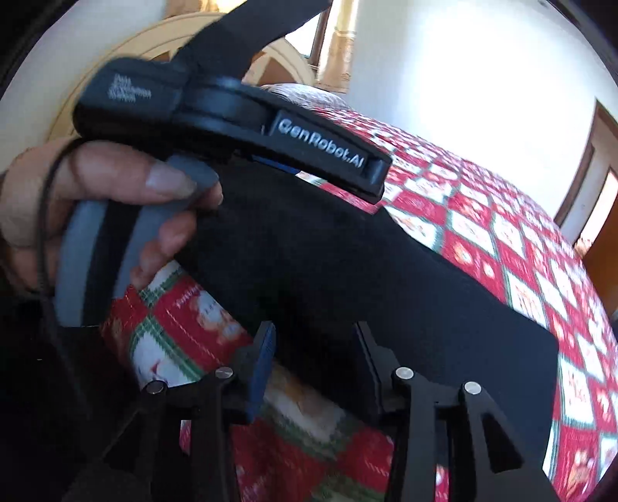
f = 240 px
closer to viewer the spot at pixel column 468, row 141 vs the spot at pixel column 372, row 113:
The spot at pixel column 468, row 141.
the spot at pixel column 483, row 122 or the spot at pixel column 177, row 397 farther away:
The spot at pixel column 483, row 122.
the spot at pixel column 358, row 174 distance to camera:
93 mm.
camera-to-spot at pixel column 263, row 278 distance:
166 mm.
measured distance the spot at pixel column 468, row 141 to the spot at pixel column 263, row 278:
2388 mm.
